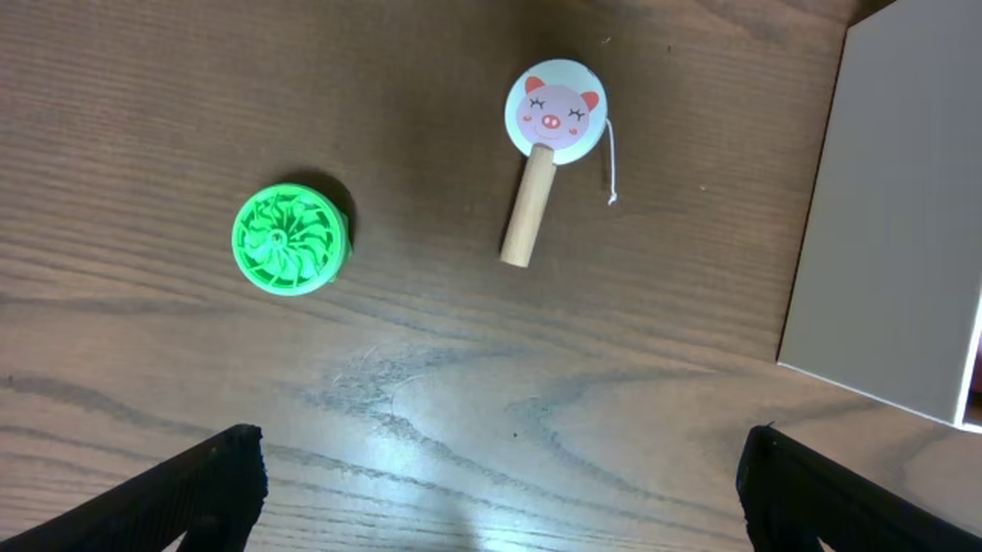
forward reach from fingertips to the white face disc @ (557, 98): 0.182 m
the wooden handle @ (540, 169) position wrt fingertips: 0.022 m to the right; 0.013 m up; 0.167 m forward
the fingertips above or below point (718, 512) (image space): above
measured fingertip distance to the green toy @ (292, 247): 0.169 m
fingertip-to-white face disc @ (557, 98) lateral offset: 0.030 m to the right
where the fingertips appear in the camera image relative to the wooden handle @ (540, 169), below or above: below
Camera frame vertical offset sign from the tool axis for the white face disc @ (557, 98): up
